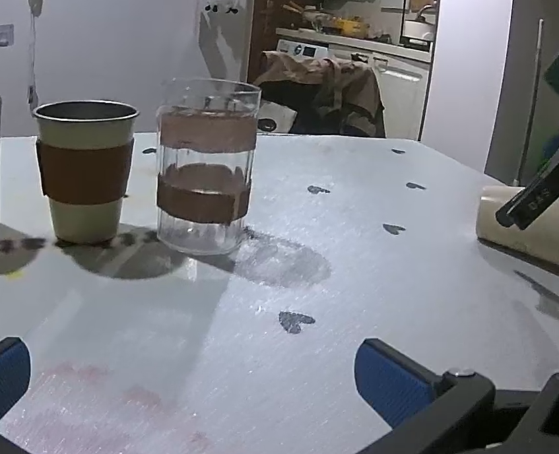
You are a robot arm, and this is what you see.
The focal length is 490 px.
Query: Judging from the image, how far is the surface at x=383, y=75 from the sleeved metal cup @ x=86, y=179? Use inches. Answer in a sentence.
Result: A straight line from the surface at x=383, y=75 to the sleeved metal cup @ x=86, y=179 would be 90.8 inches long.
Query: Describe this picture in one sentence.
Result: A metal cup and a clear glass, both with brown bands, stand on a white surface with dark heart shapes, with a roll-shaped object lying at the right and a kitchen area behind.
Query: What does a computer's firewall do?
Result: Filters network traffic
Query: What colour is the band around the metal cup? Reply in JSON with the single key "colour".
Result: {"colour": "brown"}
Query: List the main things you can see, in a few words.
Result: Cup, glass, table, cylindrical object, gripper parts, kitchen counter
